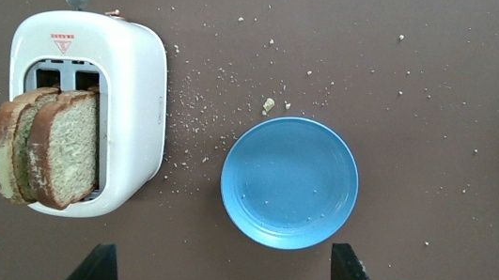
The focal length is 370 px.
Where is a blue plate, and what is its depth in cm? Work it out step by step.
Pixel: (289, 173)
Edge pixels: (221, 183), (357, 183)
Size in the image = 357 - 221 = 136 px
Real size ≈ 19.6 cm
Distance = focal length · real size / size in the image = 370 · 19.6 / 136 = 53.3 cm
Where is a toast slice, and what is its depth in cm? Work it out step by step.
Pixel: (14, 118)
Edge pixels: (7, 198), (30, 91)
Size in the image = √((30 - 7)² + (198 - 91)²) = 109 px
Real size ≈ 9.9 cm
Distance = focal length · real size / size in the image = 370 · 9.9 / 109 = 33.6 cm
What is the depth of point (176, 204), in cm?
55.4
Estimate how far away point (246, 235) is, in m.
0.535
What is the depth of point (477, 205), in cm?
54.8
